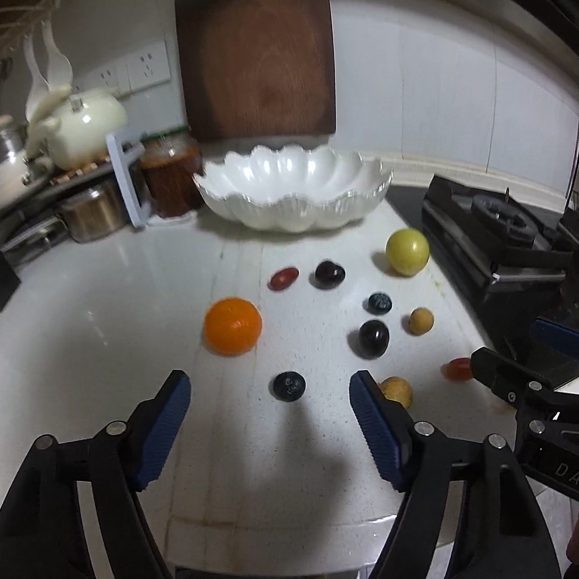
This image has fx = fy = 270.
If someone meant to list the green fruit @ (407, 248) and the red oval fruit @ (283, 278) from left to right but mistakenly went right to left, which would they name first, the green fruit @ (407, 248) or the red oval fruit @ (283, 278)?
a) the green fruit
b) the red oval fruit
a)
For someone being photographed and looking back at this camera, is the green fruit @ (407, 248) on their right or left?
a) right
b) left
b)
